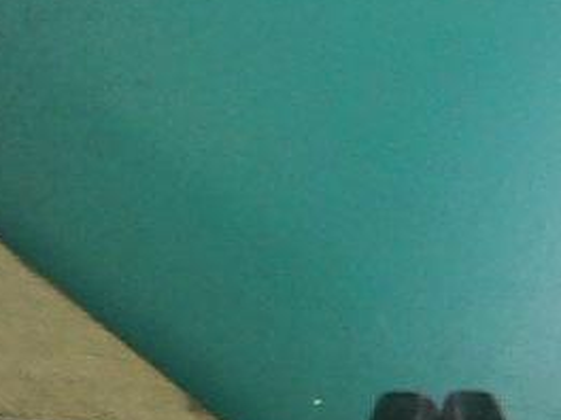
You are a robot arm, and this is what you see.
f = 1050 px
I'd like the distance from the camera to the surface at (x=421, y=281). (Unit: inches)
11.7
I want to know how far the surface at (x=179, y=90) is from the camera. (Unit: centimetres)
34.0
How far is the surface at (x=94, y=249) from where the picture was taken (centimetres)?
34.1
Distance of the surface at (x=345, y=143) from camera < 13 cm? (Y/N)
N.
